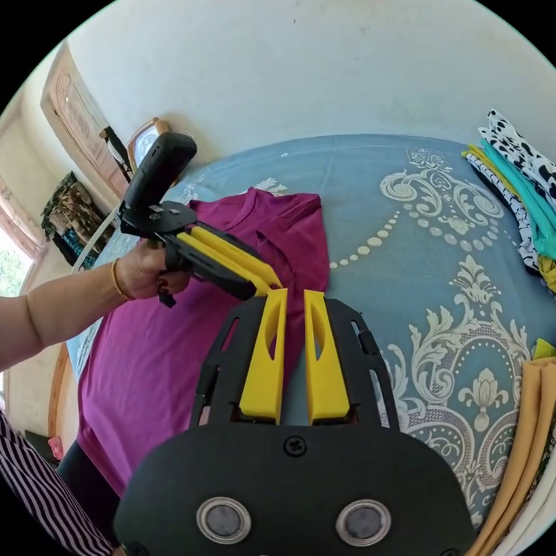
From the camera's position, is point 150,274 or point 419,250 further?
point 419,250

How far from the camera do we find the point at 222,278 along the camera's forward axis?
0.498ft

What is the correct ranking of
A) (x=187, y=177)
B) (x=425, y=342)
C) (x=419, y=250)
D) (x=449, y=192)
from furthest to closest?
(x=187, y=177)
(x=449, y=192)
(x=419, y=250)
(x=425, y=342)

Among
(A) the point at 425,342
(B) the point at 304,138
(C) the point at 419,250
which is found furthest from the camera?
(B) the point at 304,138

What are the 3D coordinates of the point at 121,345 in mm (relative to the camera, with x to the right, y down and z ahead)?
(-337, 131, 319)

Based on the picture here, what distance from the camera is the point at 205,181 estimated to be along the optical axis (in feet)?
2.073

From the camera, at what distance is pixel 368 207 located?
28.4cm

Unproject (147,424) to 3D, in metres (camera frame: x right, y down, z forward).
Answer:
(-0.202, 0.208, 0.198)

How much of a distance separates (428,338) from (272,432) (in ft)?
0.601

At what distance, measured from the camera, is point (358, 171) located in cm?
35.6

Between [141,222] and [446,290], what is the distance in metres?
0.325

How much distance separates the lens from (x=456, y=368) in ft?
0.395

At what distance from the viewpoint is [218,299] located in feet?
0.920

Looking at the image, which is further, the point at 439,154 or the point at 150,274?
the point at 439,154

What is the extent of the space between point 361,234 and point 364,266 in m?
0.060

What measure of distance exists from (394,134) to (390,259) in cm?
51.0

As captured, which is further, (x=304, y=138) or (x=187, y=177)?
(x=187, y=177)

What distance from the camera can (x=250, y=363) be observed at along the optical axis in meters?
0.073

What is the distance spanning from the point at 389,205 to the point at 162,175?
0.313m

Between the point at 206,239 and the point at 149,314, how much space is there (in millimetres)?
260

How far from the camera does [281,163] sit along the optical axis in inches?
19.25

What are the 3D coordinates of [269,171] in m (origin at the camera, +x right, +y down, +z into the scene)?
(-0.026, -0.285, 0.482)

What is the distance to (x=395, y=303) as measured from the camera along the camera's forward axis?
0.184m
